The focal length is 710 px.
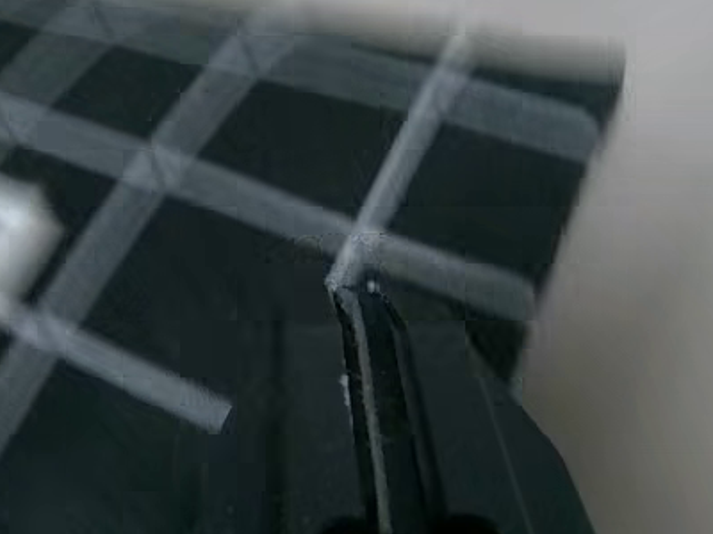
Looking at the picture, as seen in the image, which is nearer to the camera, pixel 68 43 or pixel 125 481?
pixel 125 481

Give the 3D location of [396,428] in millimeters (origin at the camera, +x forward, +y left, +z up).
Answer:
(67, -4, -15)

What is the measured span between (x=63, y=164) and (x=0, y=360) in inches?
1.58

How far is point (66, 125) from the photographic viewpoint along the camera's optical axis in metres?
0.133

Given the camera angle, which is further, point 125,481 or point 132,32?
point 132,32

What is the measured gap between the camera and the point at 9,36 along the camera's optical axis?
0.496ft

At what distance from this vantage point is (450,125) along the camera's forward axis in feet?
0.418

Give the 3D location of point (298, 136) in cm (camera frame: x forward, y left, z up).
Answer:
(12.9, 1.1, 2.4)

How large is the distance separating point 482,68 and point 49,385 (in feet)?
0.312

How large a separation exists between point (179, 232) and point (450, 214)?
45 millimetres

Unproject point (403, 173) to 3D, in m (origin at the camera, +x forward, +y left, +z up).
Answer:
(0.122, -0.008, 0.016)

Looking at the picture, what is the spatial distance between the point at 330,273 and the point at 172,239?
0.028 metres

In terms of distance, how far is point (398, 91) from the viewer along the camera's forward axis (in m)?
0.133

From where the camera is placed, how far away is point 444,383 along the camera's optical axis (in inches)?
2.74

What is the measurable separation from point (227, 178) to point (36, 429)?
5.2 cm

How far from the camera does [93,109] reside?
13.5 cm

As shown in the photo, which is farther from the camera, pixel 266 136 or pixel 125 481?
pixel 266 136

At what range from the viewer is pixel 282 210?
11.9 centimetres

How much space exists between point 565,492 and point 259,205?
0.073 meters

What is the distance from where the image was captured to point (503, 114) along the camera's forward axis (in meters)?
0.129

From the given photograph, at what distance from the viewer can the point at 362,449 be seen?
6.3cm
